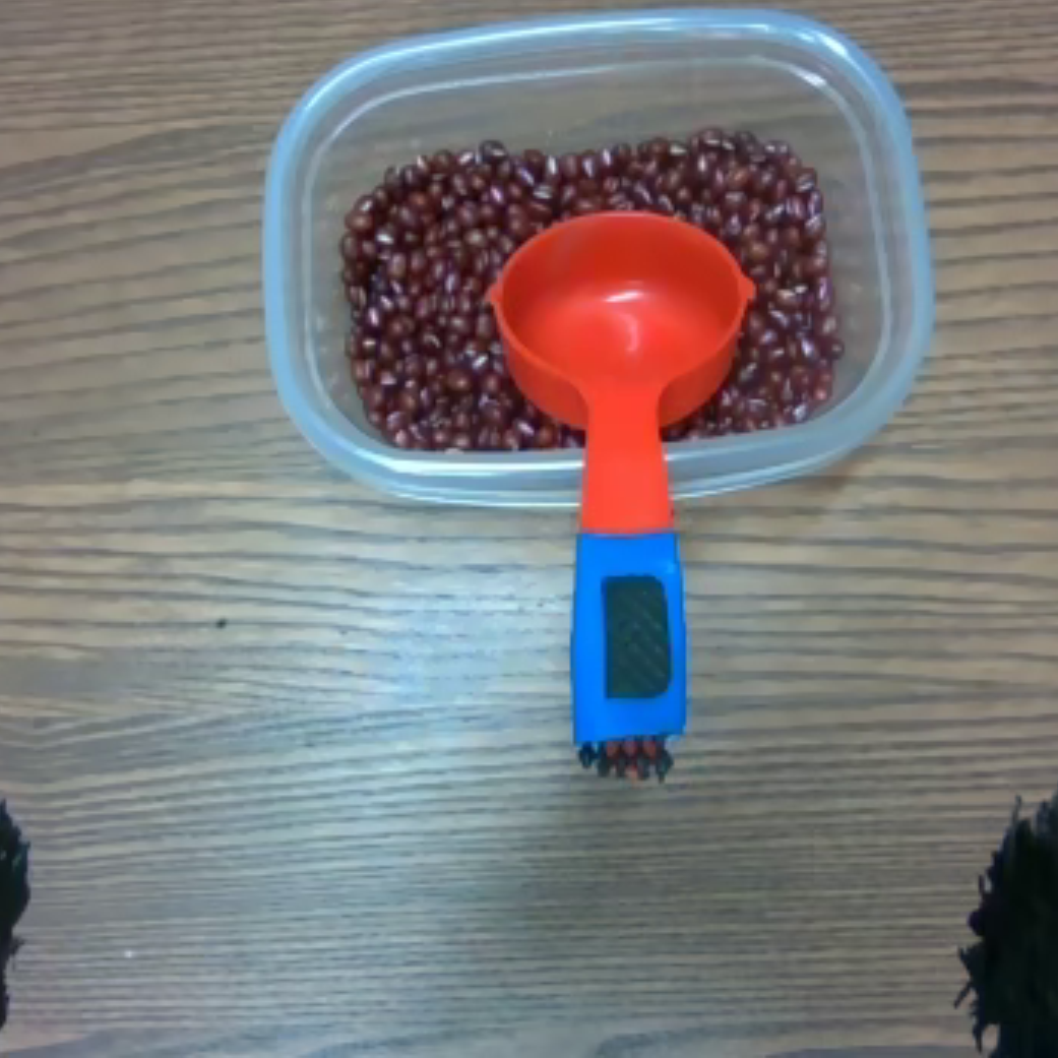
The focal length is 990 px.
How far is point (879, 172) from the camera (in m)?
0.24
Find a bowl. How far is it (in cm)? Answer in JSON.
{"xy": [593, 80], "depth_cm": 25.5}
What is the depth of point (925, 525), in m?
0.29
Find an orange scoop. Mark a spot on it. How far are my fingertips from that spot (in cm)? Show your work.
Where the fingertips would meet: pixel (511, 868), depth: about 9.5 cm
Orange scoop: pixel (620, 297), depth: about 28.4 cm
Ahead = object depth - fingertip depth = 28.4 - 9.5 = 18.9 cm
Right of the fingertips: about 3.1 cm
Down from the fingertips: about -9.4 cm
Total distance = sqrt(ahead^2 + right^2 + down^2) = sqrt(18.9^2 + 3.1^2 + (-9.4)^2) = 21.3 cm
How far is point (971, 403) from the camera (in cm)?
29.8
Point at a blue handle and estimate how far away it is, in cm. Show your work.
Pixel: (626, 644)
Edges: (628, 538), (628, 736)
Size in the image = 736 - 538 = 198 px
True size: about 4.2 cm
Depth = focal length * true size / size in the image = 990 * 4.2 / 198 = 21.0 cm
